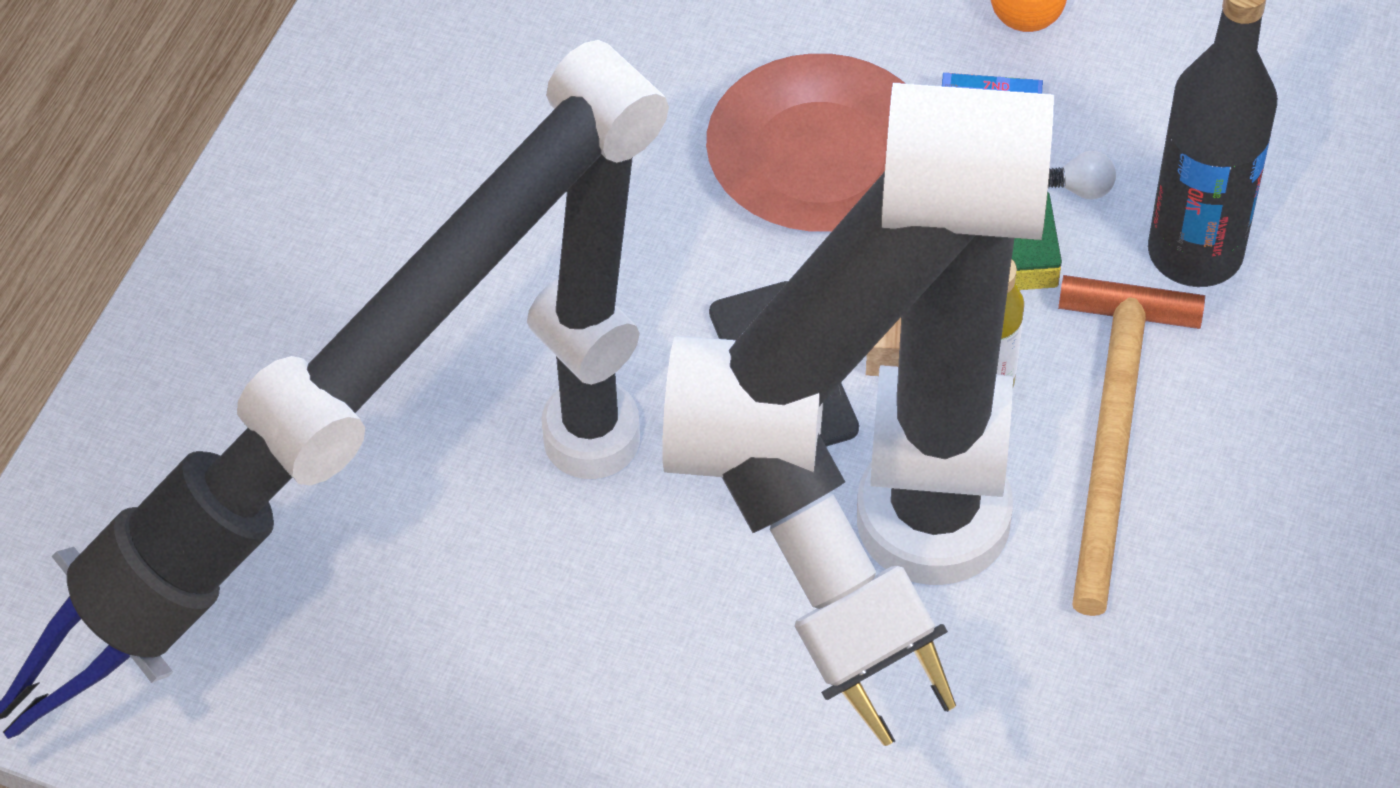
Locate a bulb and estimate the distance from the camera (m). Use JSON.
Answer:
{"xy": [1085, 175], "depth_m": 2.435}

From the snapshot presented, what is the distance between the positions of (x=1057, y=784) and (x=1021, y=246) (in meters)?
0.449

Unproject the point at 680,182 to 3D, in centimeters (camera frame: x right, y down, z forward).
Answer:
(-1.6, -16.9, 247.9)

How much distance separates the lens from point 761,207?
2444mm

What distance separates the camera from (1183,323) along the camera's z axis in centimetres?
237.7

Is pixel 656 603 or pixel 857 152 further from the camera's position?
pixel 857 152

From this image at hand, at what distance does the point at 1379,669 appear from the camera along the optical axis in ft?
7.281

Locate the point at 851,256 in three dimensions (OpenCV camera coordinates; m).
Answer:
(0.090, -0.082, 1.841)

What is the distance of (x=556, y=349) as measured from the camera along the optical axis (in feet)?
7.231

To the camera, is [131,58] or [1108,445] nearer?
[1108,445]

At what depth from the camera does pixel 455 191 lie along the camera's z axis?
2.477 metres

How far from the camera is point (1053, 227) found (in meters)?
2.407

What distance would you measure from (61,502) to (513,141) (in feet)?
1.554

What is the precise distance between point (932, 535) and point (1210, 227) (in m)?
0.333

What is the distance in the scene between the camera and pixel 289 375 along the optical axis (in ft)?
6.318

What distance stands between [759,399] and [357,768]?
0.481 m

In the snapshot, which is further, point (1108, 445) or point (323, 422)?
point (1108, 445)

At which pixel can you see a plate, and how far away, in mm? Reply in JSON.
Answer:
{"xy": [802, 138], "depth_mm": 2497}

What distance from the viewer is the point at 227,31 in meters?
3.501
